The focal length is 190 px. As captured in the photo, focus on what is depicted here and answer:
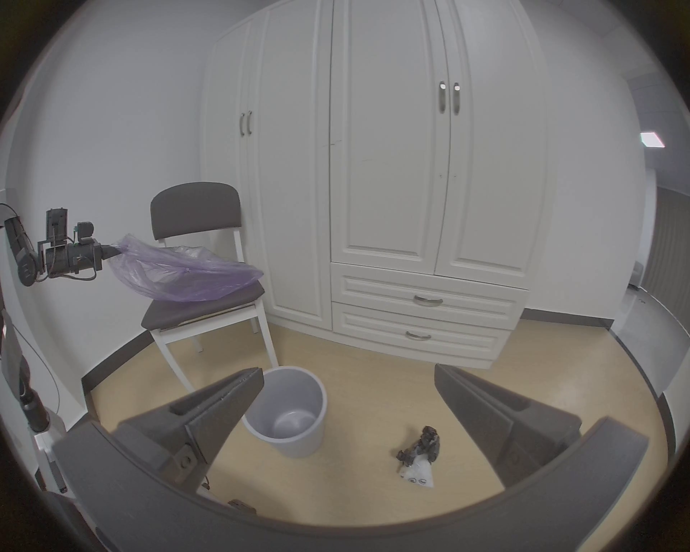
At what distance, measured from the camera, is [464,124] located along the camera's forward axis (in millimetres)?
411

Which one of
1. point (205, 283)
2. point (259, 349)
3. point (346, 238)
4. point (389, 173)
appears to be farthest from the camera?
point (259, 349)

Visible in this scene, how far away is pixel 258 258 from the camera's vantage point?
876 millimetres

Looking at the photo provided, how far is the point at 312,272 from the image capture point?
0.801m

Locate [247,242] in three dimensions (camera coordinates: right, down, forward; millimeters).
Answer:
(-489, -171, 860)

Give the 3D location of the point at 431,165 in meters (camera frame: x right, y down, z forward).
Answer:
(0.268, -0.346, 0.502)

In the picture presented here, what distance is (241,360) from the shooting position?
78.4 cm

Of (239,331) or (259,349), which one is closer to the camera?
(259,349)

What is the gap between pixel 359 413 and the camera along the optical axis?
1.924 feet

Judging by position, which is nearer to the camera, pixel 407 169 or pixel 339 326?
pixel 407 169

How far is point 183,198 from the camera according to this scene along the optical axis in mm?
567

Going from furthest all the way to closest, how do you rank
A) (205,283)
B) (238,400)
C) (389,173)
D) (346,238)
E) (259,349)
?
(259,349), (346,238), (389,173), (205,283), (238,400)

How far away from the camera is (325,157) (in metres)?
0.592

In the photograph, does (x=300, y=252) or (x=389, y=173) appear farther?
(x=300, y=252)

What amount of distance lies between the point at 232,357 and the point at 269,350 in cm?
34.2

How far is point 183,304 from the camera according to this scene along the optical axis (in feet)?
1.432

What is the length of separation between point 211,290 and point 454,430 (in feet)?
3.104

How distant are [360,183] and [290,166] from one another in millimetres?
290

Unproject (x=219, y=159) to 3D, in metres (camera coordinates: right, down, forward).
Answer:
(-0.628, -0.585, 0.723)

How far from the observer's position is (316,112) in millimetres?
530

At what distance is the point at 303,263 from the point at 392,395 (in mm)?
663

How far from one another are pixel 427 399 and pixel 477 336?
0.329 meters

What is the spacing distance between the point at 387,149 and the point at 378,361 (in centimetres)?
86.2
